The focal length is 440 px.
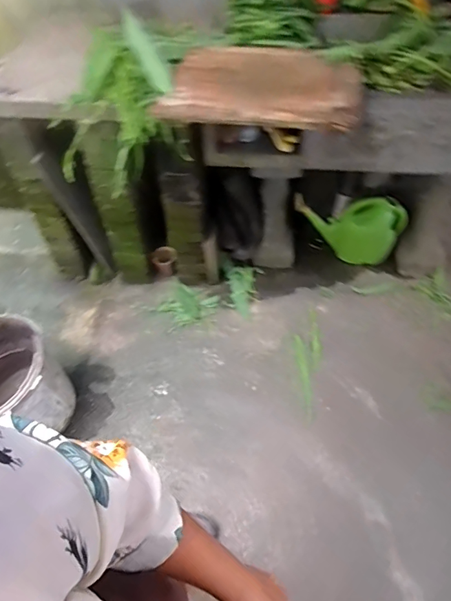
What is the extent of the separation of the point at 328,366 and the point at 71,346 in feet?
3.017

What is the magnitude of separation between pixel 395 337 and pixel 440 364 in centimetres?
16.9

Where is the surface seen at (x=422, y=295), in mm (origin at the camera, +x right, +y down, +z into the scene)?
(750, -18, 1674)

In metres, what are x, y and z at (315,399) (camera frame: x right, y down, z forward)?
(0.292, 0.320, 1.428)

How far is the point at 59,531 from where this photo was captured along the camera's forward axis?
219 mm

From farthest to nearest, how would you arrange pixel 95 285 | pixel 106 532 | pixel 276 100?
1. pixel 95 285
2. pixel 276 100
3. pixel 106 532

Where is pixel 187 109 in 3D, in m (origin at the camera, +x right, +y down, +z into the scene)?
(-0.093, -0.472, 1.088)

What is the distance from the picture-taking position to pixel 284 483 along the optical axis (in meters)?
1.289

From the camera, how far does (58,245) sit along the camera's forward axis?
167.1cm

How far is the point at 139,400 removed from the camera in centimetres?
145.6

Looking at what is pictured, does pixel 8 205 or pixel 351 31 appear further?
pixel 8 205

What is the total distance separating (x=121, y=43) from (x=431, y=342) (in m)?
1.351

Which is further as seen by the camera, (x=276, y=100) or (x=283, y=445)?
(x=283, y=445)

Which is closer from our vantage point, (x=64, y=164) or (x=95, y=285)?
(x=64, y=164)

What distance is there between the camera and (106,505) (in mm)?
307

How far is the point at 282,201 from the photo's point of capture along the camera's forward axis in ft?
5.371

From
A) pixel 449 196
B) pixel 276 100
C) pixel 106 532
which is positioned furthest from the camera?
pixel 449 196

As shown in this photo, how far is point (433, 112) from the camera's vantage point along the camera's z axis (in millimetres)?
1102

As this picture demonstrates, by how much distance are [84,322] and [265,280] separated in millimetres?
718

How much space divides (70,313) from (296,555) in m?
1.143

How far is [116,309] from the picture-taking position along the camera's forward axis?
170.3cm

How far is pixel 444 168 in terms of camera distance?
1.202 metres

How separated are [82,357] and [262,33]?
1.220 meters
